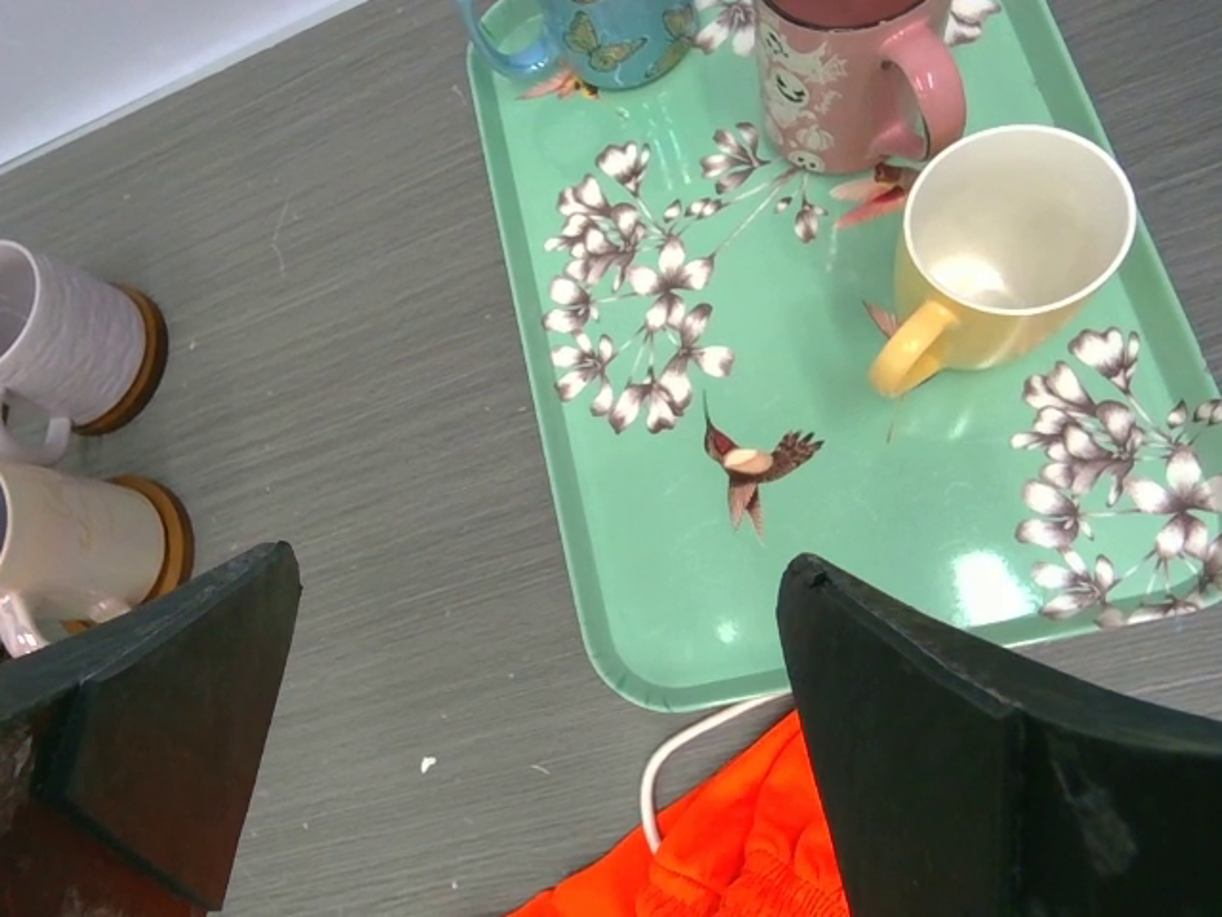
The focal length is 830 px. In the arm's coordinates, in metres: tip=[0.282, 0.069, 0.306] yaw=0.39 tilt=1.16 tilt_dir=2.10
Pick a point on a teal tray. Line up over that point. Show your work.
Teal tray: pixel (1033, 495)
Where the gripper would land: (718, 645)
Error right in the image ≈ 0.151 m
Error up in the image ≈ 0.065 m
Image right, in the arm's axes = (cos(yaw), sin(yaw)) = (cos(0.39), sin(0.39)) = (0.925, 0.380)
Image up, in the arm's axes = (-sin(yaw), cos(yaw)) = (-0.380, 0.925)
Move = error right × image right + error up × image up = 0.151 × (0.925, 0.380) + 0.065 × (-0.380, 0.925) = (0.115, 0.118) m
Target = tip + move = (0.282, 0.069) + (0.115, 0.118) = (0.397, 0.187) m
Length of the move = √(0.115² + 0.118²) = 0.165 m
Already lined up (within 0.02 m)? 0.165 ≥ 0.02, so no
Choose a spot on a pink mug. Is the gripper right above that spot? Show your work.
Pink mug: pixel (848, 75)
Where the gripper would land: (718, 645)
Error right in the image ≈ 0.082 m
Error up in the image ≈ 0.240 m
Image right, in the arm's axes = (cos(yaw), sin(yaw)) = (cos(0.39), sin(0.39)) = (0.925, 0.380)
Image up, in the arm's axes = (-sin(yaw), cos(yaw)) = (-0.380, 0.925)
Move = error right × image right + error up × image up = 0.082 × (0.925, 0.380) + 0.240 × (-0.380, 0.925) = (-0.015, 0.253) m
Target = tip + move = (0.282, 0.069) + (-0.015, 0.253) = (0.267, 0.322) m
Length of the move = √((-0.015)² + 0.253²) = 0.253 m
Lined up (within 0.02 m)? 0.253 ≥ 0.02, so no
